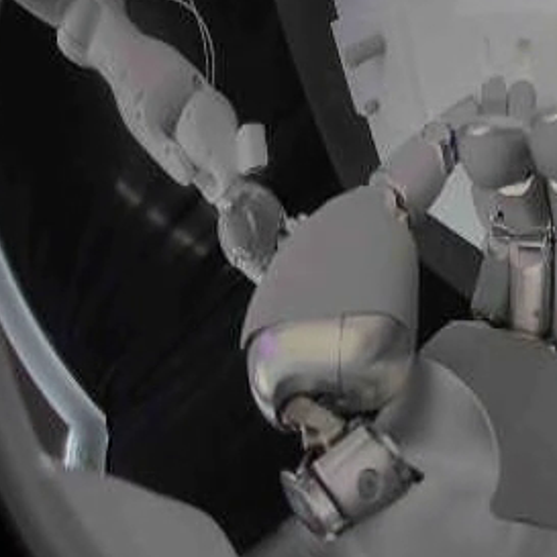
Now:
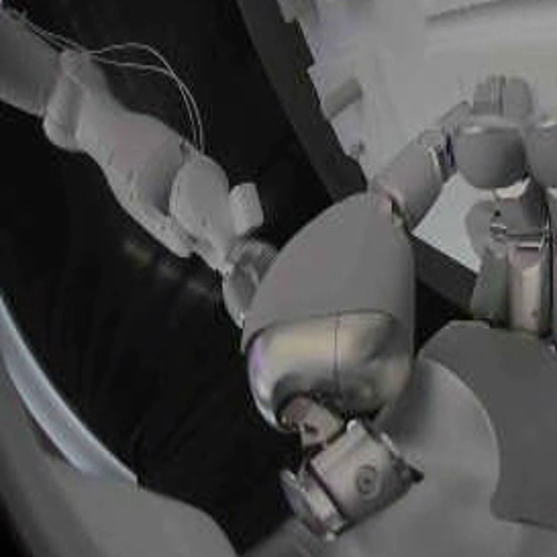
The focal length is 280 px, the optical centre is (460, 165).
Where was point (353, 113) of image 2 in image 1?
[373, 67]
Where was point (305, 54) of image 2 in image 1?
[330, 6]
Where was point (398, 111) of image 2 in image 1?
[419, 70]
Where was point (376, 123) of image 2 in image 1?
[395, 81]
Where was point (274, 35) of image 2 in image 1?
out of view
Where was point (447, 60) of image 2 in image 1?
[476, 21]
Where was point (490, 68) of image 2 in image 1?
[516, 32]
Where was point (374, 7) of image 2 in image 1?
out of view
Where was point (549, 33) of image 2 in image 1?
out of view
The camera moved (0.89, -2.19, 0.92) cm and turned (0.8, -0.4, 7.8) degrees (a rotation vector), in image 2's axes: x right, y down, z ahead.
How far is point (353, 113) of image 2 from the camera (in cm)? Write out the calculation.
In image 1: (373, 67)
Lens distortion: too large to triangulate
Estimated depth ~ 26.9 cm
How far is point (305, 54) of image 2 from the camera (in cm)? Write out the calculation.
In image 1: (330, 6)
Lens distortion: too large to triangulate
Estimated depth ~ 32.1 cm
